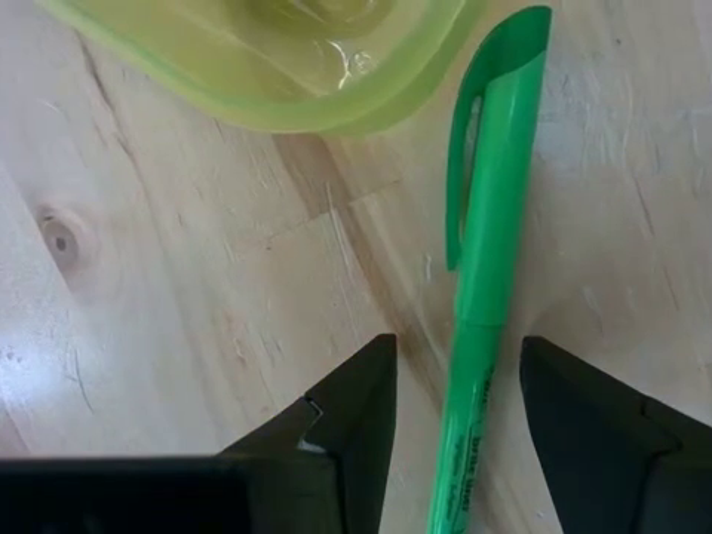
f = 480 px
How much higher or lower than the tool line is the green marker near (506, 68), as seen by the wrist camera?
Answer:
6.1 cm up
Relative to my fingertips, how far to the side is the green marker?
Answer:
0.7 cm right
